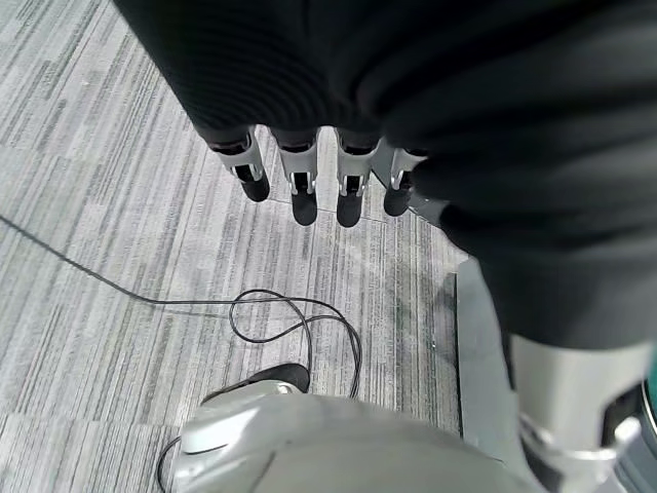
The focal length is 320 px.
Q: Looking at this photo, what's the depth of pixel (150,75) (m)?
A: It's roughly 0.670 meters from the lens.
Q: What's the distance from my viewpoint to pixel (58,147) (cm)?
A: The camera is 57.2 centimeters from pixel (58,147).
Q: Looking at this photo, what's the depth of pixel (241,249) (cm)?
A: Looks like 61.2 centimeters.
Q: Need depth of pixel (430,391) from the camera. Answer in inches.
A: 24.5 inches.
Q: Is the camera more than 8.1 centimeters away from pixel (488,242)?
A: no
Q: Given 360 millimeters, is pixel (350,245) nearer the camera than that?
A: no
